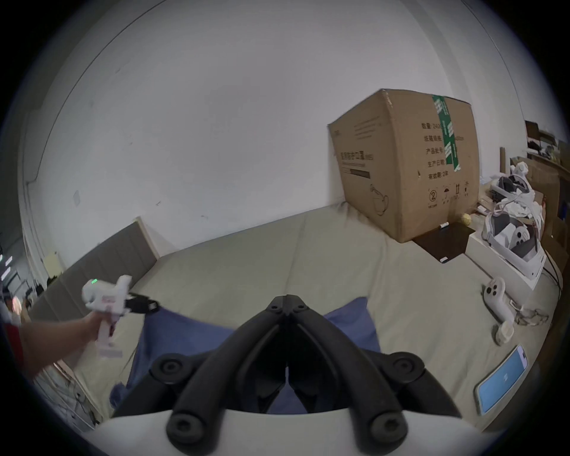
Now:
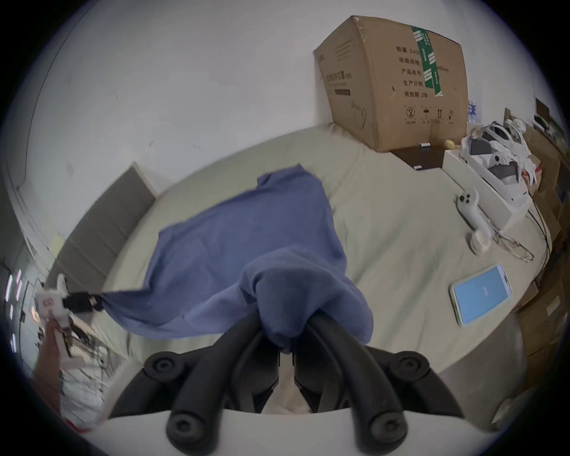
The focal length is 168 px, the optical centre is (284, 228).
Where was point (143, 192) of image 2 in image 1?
[145, 252]
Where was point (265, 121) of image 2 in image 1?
[277, 200]
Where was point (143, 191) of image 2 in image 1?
[145, 250]
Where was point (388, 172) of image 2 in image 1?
[416, 270]
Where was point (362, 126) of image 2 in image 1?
[382, 212]
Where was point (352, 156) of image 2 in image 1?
[375, 250]
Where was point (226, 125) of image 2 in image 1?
[237, 199]
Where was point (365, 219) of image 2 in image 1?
[400, 338]
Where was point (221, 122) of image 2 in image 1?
[232, 196]
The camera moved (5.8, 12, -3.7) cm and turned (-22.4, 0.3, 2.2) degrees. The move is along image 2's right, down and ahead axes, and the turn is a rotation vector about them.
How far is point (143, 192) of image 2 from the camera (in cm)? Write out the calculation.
Match in image 1: (145, 252)
Lens distortion: too large to triangulate
Depth by eye ≈ 103.6 cm
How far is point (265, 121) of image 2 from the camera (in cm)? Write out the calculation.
Match in image 1: (277, 200)
Lens distortion: too large to triangulate
Depth by eye ≈ 93.8 cm
